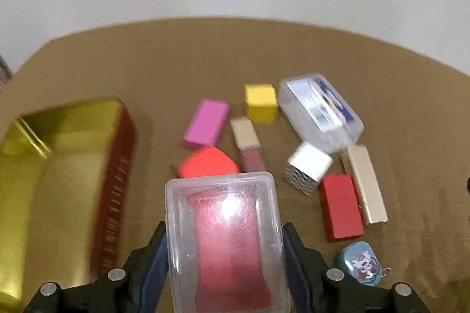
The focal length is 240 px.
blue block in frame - no
